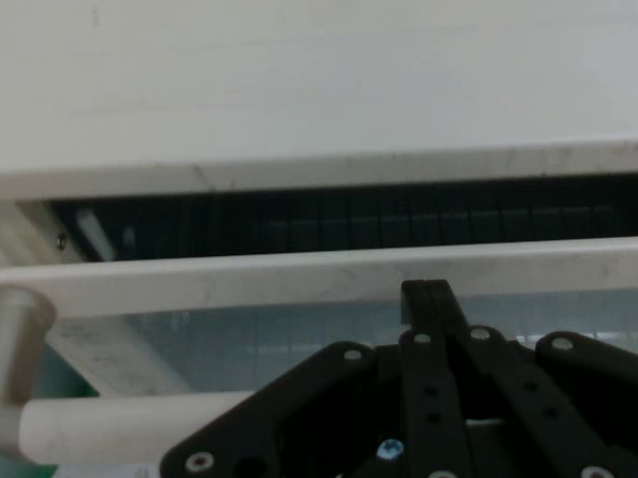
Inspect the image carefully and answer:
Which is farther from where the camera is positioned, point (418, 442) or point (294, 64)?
point (294, 64)

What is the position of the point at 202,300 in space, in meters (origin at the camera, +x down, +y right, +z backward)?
(0.021, -0.039, -0.218)

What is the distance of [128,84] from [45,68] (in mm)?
30

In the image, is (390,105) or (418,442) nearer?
(418,442)

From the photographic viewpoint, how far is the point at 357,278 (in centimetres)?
21.0

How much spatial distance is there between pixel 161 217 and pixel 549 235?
30.9cm

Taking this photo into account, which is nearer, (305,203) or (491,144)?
(491,144)

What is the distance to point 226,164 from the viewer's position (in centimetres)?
19.6

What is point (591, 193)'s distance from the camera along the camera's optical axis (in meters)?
0.544

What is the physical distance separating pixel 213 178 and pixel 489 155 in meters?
0.084

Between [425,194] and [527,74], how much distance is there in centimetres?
34.9

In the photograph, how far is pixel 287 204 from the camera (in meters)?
0.556

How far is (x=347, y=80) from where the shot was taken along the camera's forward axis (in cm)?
21.0

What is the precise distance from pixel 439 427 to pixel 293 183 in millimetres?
109

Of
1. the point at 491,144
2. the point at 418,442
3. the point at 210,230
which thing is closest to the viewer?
the point at 418,442

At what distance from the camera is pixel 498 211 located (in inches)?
21.17

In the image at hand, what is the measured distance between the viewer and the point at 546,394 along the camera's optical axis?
11.6cm

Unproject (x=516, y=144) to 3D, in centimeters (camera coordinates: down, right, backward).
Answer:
(-2.8, 5.8, -19.1)

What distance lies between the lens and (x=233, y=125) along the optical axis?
202mm

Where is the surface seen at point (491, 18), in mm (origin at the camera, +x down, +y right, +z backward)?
(-75, 59, -223)

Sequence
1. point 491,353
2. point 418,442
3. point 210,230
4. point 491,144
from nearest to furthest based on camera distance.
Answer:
point 418,442, point 491,353, point 491,144, point 210,230

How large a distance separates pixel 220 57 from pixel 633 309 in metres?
0.368

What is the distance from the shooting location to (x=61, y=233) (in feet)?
0.863
